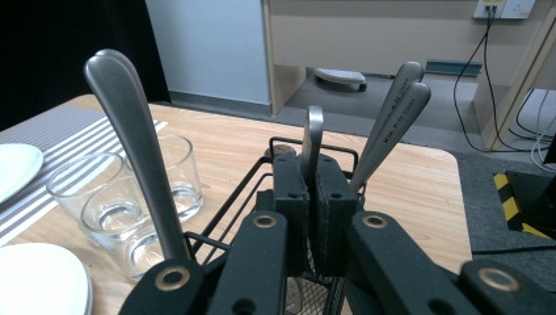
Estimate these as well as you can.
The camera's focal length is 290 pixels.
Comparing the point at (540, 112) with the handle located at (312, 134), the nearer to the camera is the handle located at (312, 134).
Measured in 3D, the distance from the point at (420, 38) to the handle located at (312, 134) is 140.4 centimeters.
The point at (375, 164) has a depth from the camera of 17.8 centimeters.
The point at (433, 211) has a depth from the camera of 33.6 centimeters.
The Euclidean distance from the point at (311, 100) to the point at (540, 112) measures 121.4 centimeters.
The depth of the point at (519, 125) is 141.9 centimeters.
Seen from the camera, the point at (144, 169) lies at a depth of 12.5 centimeters.
